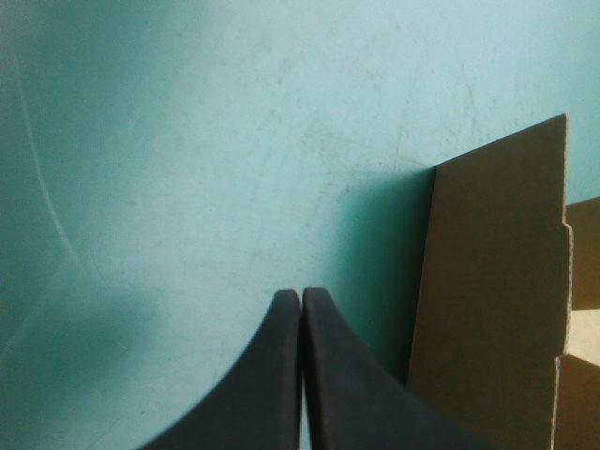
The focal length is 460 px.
Of the spot at (108,377) and the spot at (478,172), the one sitting further away is the spot at (478,172).
Of the spot at (94,34) and the spot at (309,46), the one sitting further away is the spot at (309,46).
Of the spot at (146,181) and the spot at (416,226), the one sitting further away is the spot at (416,226).
The depth of the spot at (451,136) is 357 millimeters.
Measured point to point, the spot at (416,226) and the spot at (146,181) are 182 millimeters apart.
The segment joining the spot at (94,34) and the spot at (451,136) has a length of 254 millimeters.
